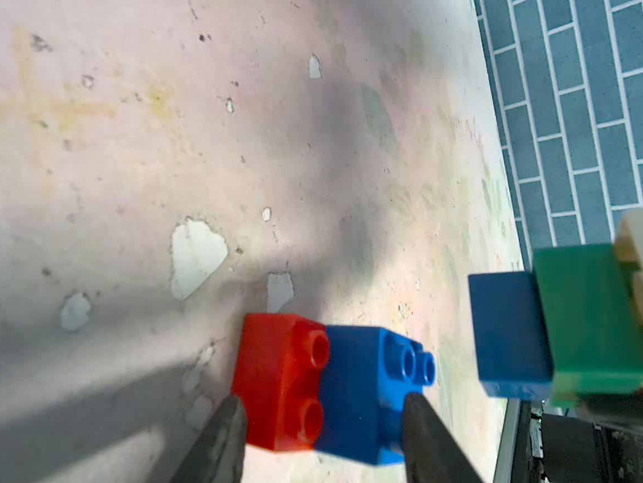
**In the wrist-mounted camera's picture, how far above or below the tool's aim does the lego seen at <380, 366> appear?**
0.9 cm up

**How far do I shift left or right to line up with the lego seen at <380, 366>?**
1.4 cm to the right

**Estimate the distance from the camera to the lego seen at <380, 366>.**
9.3 cm

